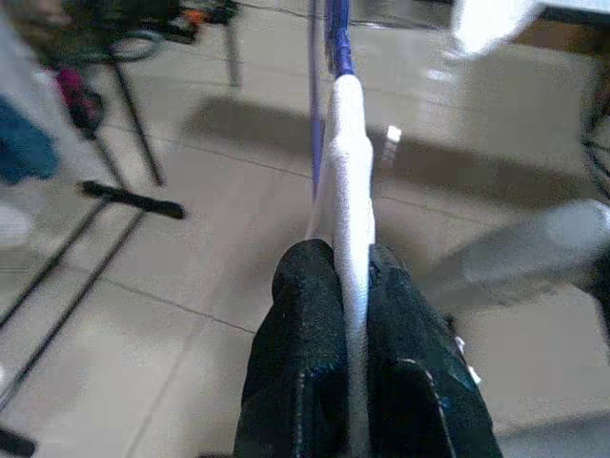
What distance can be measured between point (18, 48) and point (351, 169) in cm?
79.8

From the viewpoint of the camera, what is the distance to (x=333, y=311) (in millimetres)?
63

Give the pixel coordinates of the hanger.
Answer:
(349, 173)

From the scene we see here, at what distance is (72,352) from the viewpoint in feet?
2.973

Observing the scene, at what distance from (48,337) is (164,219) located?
15.96 inches

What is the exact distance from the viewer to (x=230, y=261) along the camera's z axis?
1060 millimetres

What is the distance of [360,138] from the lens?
84 mm

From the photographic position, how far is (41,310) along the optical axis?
955 millimetres

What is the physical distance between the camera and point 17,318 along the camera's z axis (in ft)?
3.095

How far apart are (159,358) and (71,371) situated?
0.197 metres

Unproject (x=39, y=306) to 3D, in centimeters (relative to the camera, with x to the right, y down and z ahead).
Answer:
(-67.0, 17.6, 96.0)

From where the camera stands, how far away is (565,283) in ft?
1.398

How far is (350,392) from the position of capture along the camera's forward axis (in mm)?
65

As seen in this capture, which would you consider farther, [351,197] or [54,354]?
[54,354]

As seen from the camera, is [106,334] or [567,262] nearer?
[567,262]

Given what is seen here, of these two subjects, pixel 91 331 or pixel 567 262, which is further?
pixel 91 331

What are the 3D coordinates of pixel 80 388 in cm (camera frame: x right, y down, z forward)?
(-51.2, 34.3, 86.8)

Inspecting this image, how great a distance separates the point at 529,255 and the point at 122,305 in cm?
90.9
